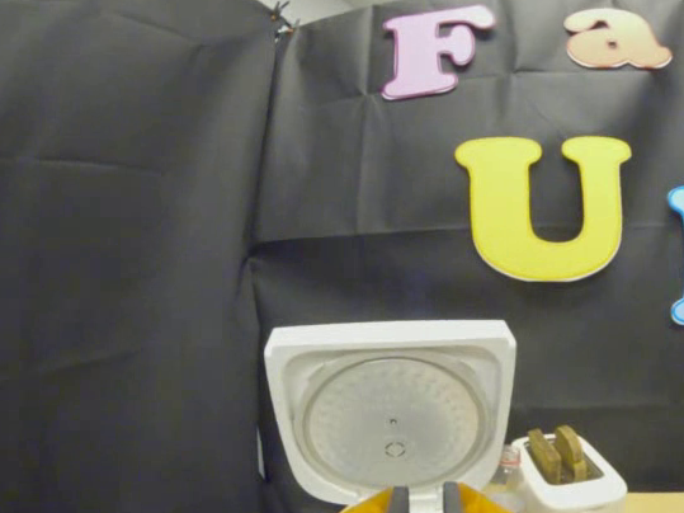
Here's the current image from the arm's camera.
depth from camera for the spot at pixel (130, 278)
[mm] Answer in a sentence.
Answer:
In this image, the depth of the spot at pixel (130, 278) is roughly 729 millimetres.
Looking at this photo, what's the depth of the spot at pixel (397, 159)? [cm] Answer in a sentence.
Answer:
Looking through the camera, the spot at pixel (397, 159) is about 89.9 centimetres away.
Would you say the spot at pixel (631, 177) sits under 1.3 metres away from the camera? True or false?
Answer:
True
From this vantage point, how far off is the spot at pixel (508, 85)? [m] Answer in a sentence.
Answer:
From the viewpoint of this photo, the spot at pixel (508, 85) is 0.798 metres away.
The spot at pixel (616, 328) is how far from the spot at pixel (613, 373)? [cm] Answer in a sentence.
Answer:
The spot at pixel (616, 328) lies at a distance from the spot at pixel (613, 373) of about 10.6 centimetres.
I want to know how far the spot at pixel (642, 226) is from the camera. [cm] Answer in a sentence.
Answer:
The range from the camera to the spot at pixel (642, 226) is 61.6 centimetres.
